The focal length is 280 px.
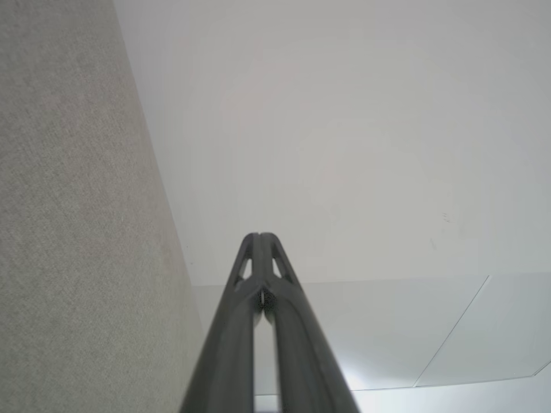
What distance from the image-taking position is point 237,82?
47.7 cm

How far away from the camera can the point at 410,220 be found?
2.148 feet

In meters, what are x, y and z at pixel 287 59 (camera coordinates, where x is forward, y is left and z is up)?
(0.460, -0.018, 0.245)

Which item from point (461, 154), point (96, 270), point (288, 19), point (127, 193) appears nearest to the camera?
point (96, 270)

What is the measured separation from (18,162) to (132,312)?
19.2 centimetres

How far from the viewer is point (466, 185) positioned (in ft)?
1.97

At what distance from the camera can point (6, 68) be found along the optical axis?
145mm

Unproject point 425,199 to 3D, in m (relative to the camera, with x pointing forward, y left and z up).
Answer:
(0.623, -0.321, 0.015)

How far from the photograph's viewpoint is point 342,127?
53.2cm

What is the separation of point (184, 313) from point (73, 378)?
0.31 metres

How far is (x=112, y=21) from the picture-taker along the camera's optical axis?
0.926ft

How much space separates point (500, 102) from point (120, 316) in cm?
66.4

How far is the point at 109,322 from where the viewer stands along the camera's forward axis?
0.24 m

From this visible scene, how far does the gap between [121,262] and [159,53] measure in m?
0.36

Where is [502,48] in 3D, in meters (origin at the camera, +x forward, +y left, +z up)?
(0.453, -0.369, 0.257)

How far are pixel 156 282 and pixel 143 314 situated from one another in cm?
5.4

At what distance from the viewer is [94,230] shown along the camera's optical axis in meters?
0.23

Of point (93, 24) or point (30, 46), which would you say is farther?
point (93, 24)

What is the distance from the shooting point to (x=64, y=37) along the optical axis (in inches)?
7.74

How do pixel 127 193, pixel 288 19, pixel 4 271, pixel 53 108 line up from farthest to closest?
1. pixel 288 19
2. pixel 127 193
3. pixel 53 108
4. pixel 4 271

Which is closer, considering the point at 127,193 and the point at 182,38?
the point at 127,193

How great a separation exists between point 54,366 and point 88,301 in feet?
0.16

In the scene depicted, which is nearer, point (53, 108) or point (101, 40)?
point (53, 108)
